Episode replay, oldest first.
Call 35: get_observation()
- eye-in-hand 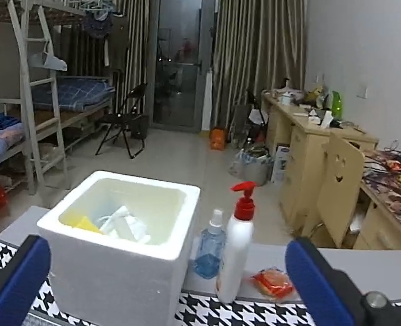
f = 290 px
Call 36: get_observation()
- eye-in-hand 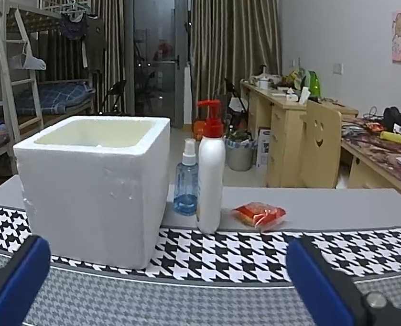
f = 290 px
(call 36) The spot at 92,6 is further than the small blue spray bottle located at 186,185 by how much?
285.4 cm
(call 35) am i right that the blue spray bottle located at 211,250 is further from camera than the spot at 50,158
no
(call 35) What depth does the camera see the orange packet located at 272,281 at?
45.5 cm
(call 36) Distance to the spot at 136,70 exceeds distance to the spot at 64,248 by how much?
353.6 cm
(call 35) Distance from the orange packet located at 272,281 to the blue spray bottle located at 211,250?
11.9 cm
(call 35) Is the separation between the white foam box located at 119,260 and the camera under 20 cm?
no
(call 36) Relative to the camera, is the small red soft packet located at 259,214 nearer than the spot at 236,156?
yes
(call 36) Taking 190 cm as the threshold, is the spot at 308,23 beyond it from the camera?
yes
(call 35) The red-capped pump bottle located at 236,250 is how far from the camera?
39.5 cm
